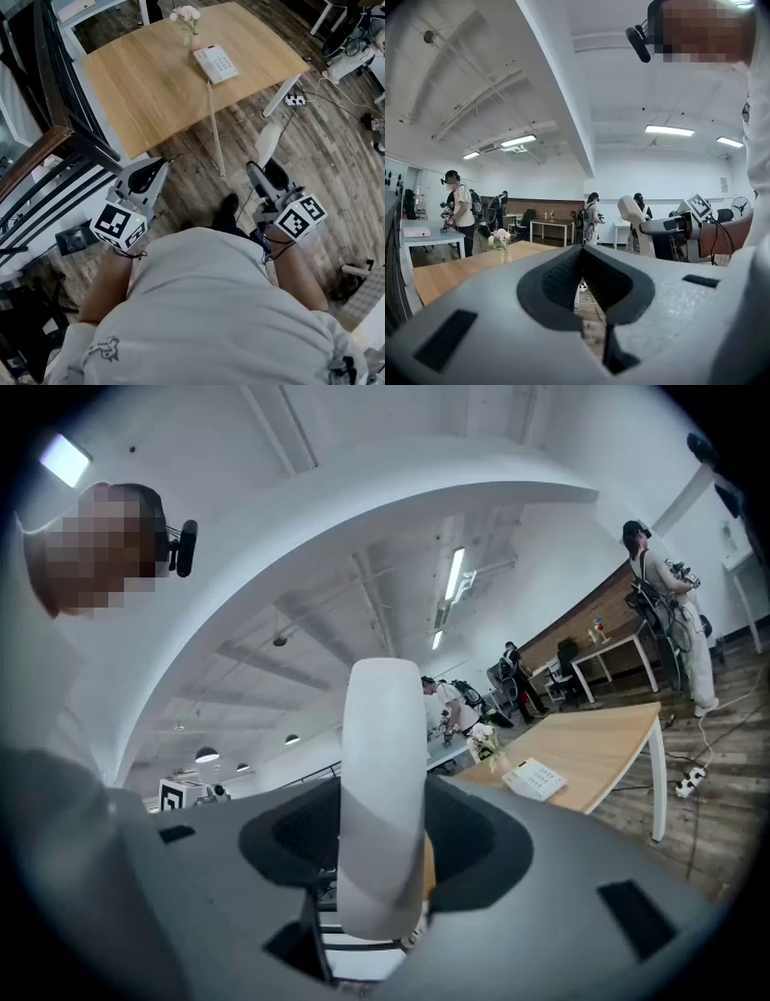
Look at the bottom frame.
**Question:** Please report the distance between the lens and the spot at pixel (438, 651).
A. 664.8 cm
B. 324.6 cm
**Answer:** A

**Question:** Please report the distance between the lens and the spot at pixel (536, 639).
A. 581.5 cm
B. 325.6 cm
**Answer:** B

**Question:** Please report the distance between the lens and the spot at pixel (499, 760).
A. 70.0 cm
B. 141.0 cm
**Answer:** A

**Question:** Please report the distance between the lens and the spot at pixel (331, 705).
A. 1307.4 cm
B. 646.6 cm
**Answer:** B

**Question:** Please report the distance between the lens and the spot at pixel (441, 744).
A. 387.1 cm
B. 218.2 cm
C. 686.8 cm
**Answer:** B

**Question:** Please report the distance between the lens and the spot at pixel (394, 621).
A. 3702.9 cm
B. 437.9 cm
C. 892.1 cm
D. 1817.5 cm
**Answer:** B

